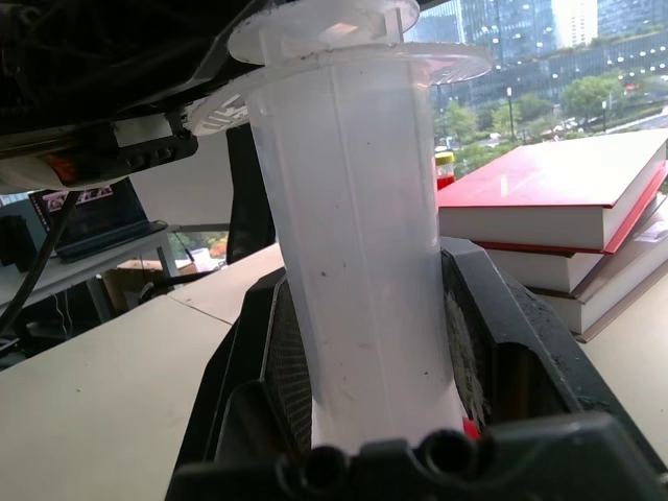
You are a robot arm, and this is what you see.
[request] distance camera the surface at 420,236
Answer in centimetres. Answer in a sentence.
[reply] Along the camera's viewing axis, the surface at 420,236 is 7.8 cm out.
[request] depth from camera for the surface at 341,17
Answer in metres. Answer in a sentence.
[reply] Along the camera's viewing axis, the surface at 341,17 is 0.067 m out.
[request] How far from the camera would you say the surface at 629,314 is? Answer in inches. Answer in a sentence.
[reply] From the lens, the surface at 629,314 is about 14.3 in away.
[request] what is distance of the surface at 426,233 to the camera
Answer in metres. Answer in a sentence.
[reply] Looking through the camera, the surface at 426,233 is about 0.079 m away.
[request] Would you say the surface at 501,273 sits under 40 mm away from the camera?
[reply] no
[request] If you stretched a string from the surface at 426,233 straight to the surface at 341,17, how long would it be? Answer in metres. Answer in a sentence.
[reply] Taking depth into account, the surface at 426,233 and the surface at 341,17 are 0.040 m apart.
